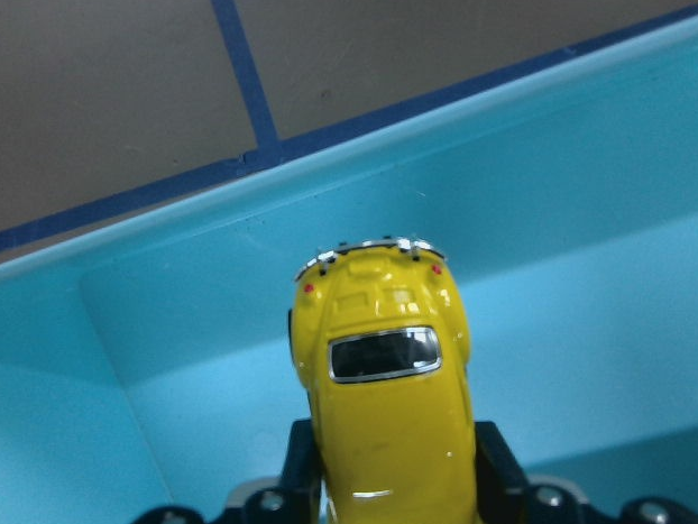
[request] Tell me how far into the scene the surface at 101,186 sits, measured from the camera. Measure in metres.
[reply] 0.26 m.
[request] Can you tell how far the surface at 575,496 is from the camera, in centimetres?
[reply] 11 cm.
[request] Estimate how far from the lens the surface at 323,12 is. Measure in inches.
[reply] 9 in.
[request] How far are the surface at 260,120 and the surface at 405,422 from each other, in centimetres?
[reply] 16 cm.
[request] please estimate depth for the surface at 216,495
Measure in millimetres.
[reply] 280 mm.
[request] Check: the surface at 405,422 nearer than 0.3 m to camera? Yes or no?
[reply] Yes.
